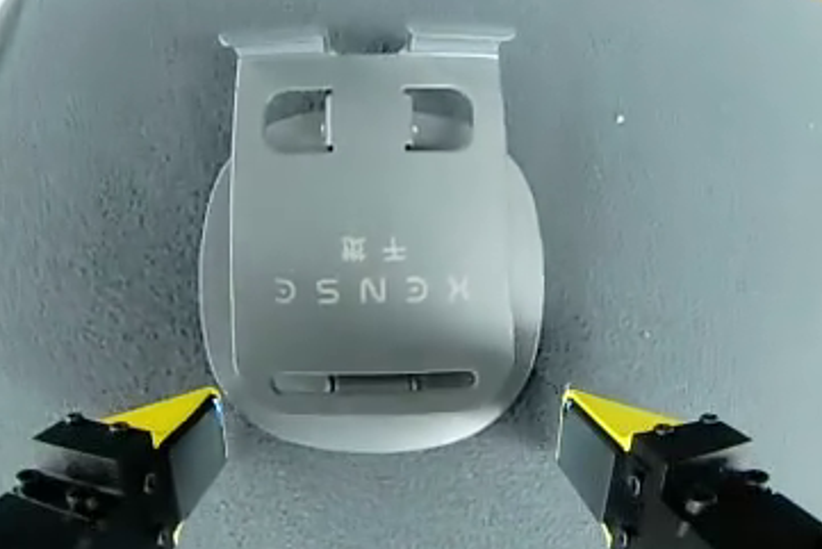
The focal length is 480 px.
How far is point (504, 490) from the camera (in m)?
0.110
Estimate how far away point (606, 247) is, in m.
0.116
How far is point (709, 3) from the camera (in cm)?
12.3
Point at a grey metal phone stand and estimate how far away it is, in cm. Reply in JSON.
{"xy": [372, 260], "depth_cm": 9.6}
